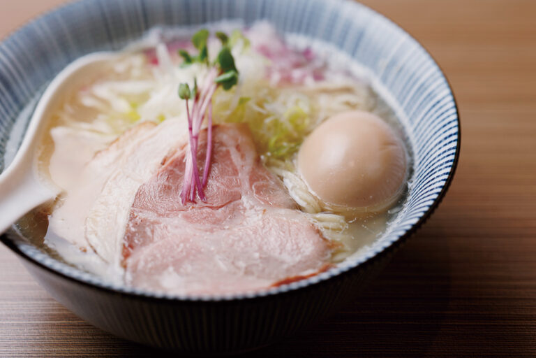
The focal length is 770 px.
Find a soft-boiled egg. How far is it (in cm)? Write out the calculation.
Pixel: (354, 162)
Edge pixels: (301, 145), (405, 179)
Apparent size = sqrt((405 - 301)^2 + (179 - 145)^2) = 109 px
Real size ≈ 4.4 cm
Distance from the camera = focal length * real size / apparent size = 770 * 4.4 / 109 = 31.1 cm
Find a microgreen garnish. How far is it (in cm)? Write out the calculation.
Pixel: (203, 105)
Edge pixels: (190, 200), (217, 32)
Apparent size = sqrt((217 - 190)^2 + (200 - 32)^2) = 170 px
Real size ≈ 7.4 cm
Distance from the camera = focal length * real size / apparent size = 770 * 7.4 / 170 = 33.5 cm
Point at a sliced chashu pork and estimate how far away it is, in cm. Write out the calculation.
Pixel: (219, 226)
Edge pixels: (125, 231), (310, 222)
Apparent size = sqrt((310 - 125)^2 + (231 - 222)^2) = 185 px
Real size ≈ 6.9 cm
Distance from the camera = focal length * real size / apparent size = 770 * 6.9 / 185 = 28.7 cm
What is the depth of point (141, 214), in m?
0.291
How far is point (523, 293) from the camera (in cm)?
31.0
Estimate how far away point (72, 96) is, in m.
0.356
